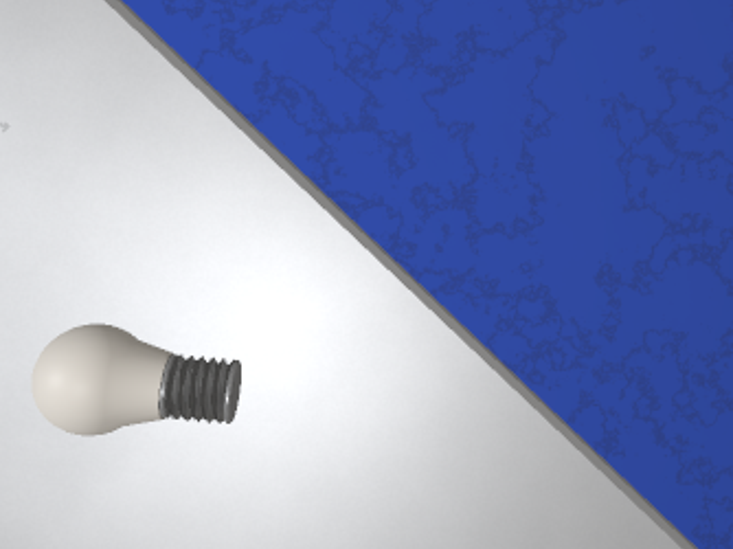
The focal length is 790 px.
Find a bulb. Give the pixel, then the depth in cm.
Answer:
(128, 383), 16.6 cm

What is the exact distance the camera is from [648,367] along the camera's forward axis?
0.789 meters

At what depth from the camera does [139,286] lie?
0.185 metres

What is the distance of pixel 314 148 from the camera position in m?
0.778

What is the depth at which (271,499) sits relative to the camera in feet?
0.617

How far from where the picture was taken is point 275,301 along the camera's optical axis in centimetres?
18.5

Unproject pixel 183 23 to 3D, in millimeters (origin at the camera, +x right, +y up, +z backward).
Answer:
(-170, 238, -771)

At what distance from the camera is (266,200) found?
0.183 meters

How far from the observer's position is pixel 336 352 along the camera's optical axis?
0.608 feet

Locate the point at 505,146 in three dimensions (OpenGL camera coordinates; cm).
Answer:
(13.9, 12.8, -77.5)

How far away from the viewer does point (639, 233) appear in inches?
30.68
